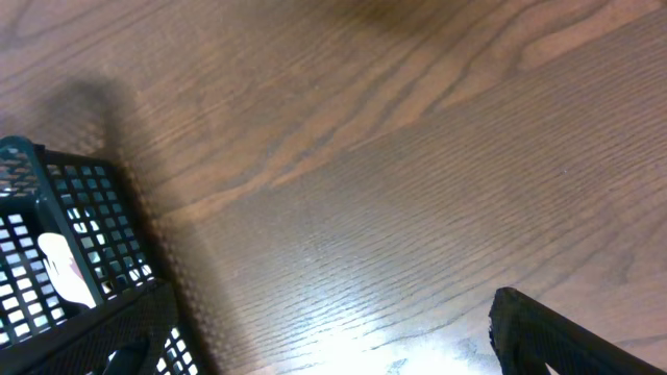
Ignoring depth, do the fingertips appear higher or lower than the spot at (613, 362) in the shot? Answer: Higher
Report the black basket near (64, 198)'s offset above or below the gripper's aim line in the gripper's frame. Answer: Down: 4.2 centimeters
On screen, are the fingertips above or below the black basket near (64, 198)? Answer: Below
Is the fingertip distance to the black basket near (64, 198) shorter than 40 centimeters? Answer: Yes
